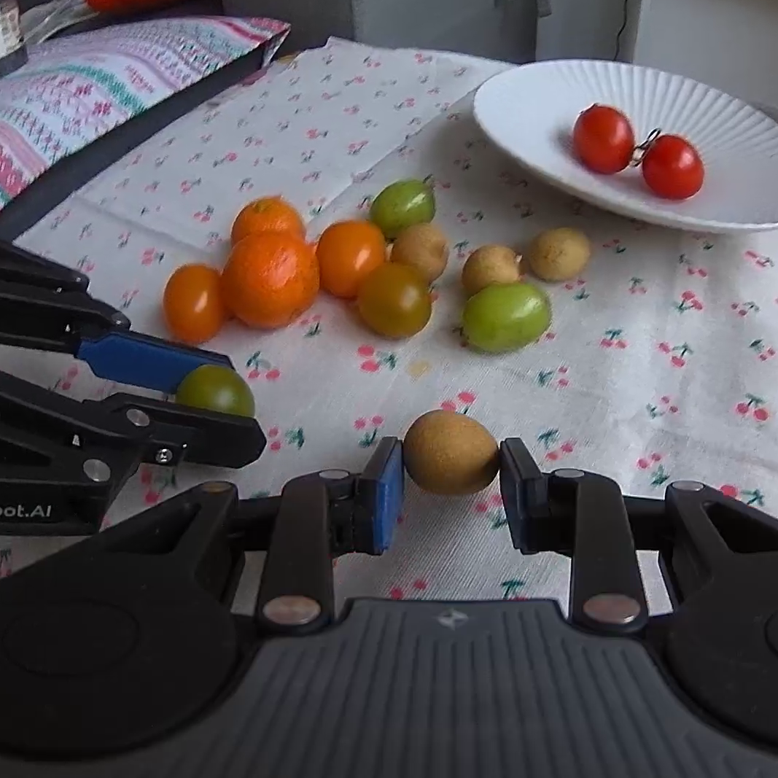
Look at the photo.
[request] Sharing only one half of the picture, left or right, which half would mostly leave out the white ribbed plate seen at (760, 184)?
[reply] Left
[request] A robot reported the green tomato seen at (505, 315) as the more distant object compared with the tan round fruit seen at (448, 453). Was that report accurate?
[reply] Yes
